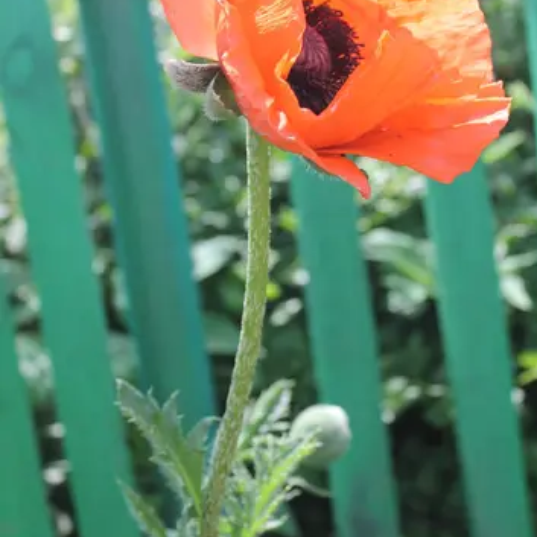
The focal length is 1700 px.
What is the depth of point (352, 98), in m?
0.501
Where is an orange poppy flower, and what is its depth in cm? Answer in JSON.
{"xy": [324, 19], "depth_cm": 53.9}
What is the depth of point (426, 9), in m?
0.541
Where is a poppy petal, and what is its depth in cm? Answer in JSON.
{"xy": [273, 2], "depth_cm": 49.7}
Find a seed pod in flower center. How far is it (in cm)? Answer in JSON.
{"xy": [324, 57], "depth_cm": 53.7}
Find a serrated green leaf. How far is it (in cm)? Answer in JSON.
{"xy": [166, 441], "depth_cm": 58.2}
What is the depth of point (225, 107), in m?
0.519
